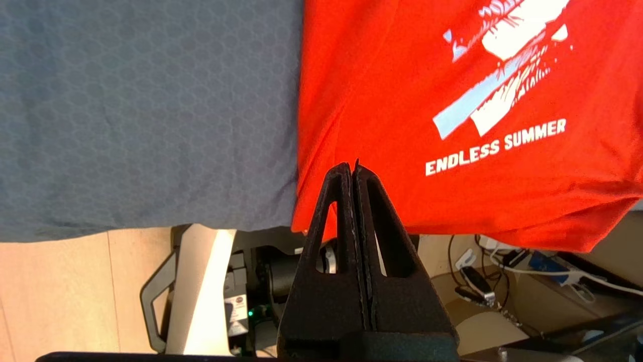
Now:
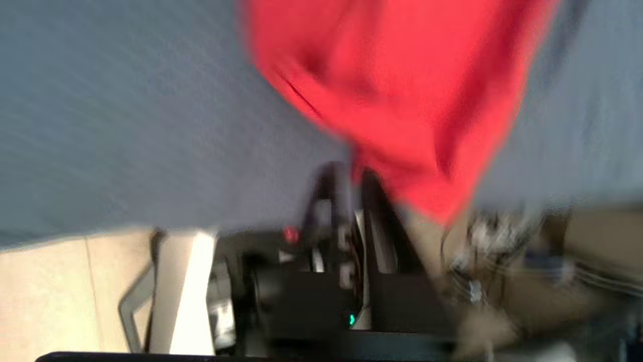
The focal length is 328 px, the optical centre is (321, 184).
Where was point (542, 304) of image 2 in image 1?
[545, 306]
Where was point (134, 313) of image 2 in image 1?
[153, 300]
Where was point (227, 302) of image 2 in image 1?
[242, 293]
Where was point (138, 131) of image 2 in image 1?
[203, 137]
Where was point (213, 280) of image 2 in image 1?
[230, 272]
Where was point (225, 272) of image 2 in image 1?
[242, 264]
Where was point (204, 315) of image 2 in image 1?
[221, 305]
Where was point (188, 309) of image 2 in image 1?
[206, 299]
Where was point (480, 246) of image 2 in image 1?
[487, 246]
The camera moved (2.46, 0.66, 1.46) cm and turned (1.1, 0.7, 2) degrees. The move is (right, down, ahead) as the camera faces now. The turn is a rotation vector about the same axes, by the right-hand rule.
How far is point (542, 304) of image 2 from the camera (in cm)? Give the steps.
Match in image 1: (545, 306)
Lens distortion: small
With the camera's turn undone = (545, 306) rotated by (-1.1, -0.7, -2) degrees = (545, 304)
Shift in x = 545 - 542 = 3 px, too small to triangulate
Depth ≈ 124.0 cm
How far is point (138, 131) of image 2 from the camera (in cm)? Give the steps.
Match in image 1: (203, 137)
Lens distortion: small
With the camera's turn undone = (203, 137) rotated by (-1.1, -0.7, -2) degrees = (197, 147)
Shift in x = 197 - 138 = 59 px
Pixels from centre = 197 - 321 = -124 px
Depth = (focal length × move right - pixels from centre × move ahead) / shift = (328 × 2.46 - (-124) × 1.46) / 59 = (806.88 - (-181.04)) / 59 = 987.92 / 59 = 16.7 cm
